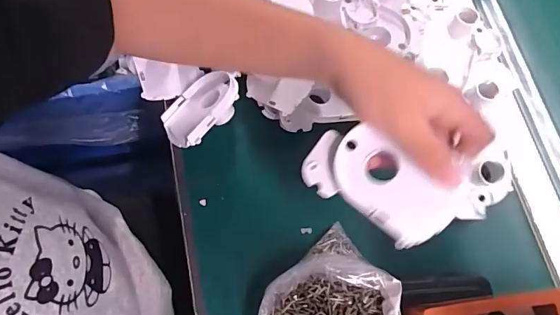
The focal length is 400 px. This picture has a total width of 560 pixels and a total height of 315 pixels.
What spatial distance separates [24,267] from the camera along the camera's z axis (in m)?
0.243

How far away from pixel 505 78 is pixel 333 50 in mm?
284

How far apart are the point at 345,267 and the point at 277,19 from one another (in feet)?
0.704

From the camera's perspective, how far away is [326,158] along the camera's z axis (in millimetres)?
293

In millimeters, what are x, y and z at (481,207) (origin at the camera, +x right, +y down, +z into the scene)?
(205, 51, 409)

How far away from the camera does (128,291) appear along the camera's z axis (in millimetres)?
344

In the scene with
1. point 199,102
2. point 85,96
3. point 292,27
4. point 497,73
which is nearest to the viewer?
point 292,27

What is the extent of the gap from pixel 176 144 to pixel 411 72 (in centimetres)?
23.3

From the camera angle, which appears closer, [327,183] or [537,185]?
[327,183]

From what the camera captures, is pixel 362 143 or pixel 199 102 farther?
pixel 199 102

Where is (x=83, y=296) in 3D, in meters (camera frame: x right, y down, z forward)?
(-0.137, 0.096, 0.277)

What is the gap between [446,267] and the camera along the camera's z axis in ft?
1.344

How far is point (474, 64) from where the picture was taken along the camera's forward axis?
0.447m

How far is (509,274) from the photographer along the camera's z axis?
15.96 inches

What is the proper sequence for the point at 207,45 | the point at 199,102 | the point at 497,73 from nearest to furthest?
the point at 207,45 → the point at 199,102 → the point at 497,73

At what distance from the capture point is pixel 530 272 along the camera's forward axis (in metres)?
0.403

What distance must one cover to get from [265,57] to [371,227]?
8.78 inches

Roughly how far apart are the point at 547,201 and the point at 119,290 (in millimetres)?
440

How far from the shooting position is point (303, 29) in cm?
27.4

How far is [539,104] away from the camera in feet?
1.524

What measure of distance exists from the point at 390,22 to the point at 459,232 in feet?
0.751

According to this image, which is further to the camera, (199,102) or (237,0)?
(199,102)

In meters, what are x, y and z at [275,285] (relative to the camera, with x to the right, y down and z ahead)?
(-0.004, 0.112, 0.349)
